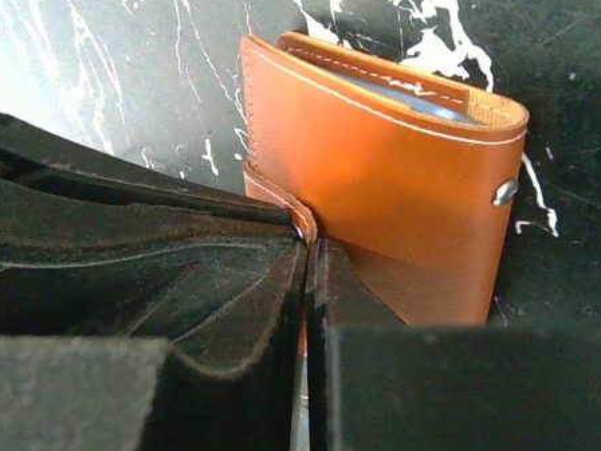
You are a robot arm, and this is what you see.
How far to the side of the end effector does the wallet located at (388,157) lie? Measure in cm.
right by 1.8 centimeters

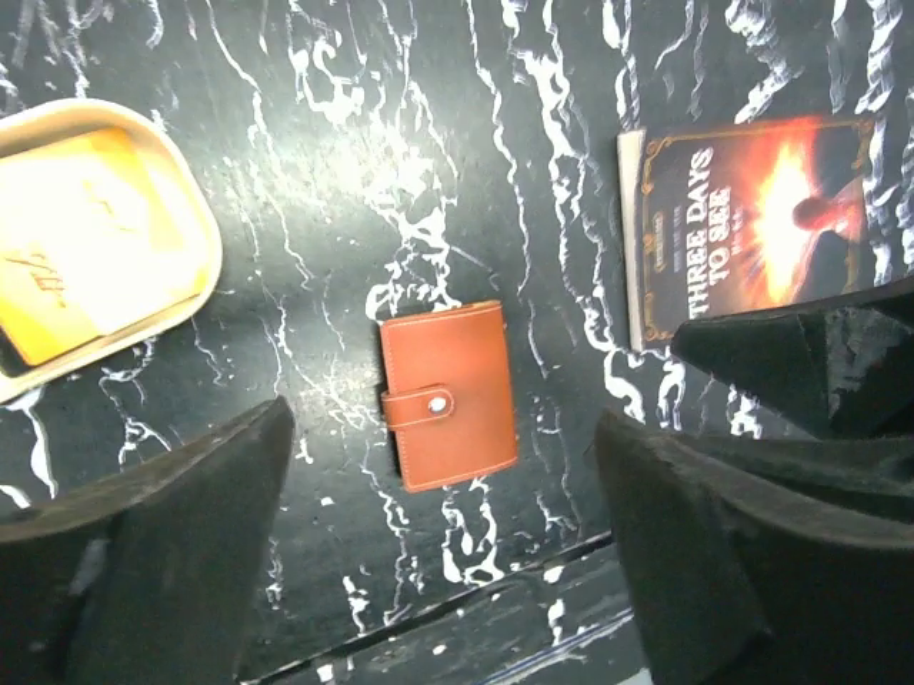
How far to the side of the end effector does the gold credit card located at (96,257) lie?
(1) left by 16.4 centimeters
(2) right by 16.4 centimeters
1

